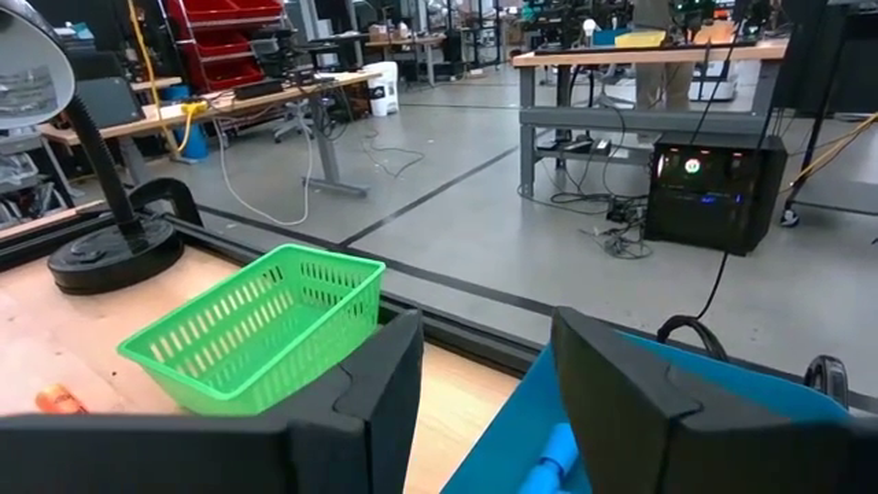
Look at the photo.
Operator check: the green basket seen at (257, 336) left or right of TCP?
Left
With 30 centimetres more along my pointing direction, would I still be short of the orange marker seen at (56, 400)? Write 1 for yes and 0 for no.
0
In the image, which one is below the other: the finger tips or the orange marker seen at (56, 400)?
The orange marker seen at (56, 400)
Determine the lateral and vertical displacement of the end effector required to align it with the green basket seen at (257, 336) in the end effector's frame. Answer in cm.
Left 16.1 centimetres, down 13.8 centimetres
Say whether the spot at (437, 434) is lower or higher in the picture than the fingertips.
Lower
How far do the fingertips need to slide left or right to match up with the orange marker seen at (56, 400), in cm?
Left 27.1 centimetres
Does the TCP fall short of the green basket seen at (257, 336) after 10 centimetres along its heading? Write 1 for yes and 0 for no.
1
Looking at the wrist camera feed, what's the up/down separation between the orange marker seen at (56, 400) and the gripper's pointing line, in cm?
Down 14.5 centimetres
